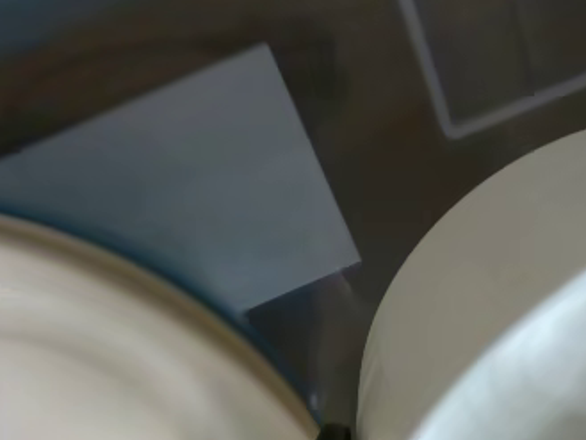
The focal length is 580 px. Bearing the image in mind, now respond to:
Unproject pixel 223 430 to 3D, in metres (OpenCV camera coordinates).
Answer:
(-0.019, 0.058, 0.160)

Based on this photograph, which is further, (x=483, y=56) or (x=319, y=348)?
(x=319, y=348)

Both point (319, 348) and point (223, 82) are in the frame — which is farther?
point (319, 348)

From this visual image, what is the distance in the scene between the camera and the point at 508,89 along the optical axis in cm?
17.5

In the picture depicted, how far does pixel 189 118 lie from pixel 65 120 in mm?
34

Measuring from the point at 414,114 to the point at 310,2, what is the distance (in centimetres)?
4.4

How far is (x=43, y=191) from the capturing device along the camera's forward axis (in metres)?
0.18

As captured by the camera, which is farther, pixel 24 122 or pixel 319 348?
pixel 319 348

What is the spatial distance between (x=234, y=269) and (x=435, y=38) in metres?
0.09

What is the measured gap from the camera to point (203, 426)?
164 mm

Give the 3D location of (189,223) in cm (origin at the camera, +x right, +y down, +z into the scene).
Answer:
(-3.1, 0.1, 18.1)

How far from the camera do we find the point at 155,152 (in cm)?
17.5

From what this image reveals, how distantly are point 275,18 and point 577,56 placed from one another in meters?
0.09

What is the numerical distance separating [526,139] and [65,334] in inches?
5.76

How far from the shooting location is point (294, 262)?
0.18 m

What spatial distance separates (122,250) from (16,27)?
0.07 m

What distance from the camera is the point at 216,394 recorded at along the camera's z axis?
15.4 centimetres

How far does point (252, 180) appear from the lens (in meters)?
0.18

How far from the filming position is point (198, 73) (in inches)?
6.72

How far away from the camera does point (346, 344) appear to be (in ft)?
0.63

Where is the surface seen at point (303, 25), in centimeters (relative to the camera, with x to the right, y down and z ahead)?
(0.4, -5.5, 16.9)
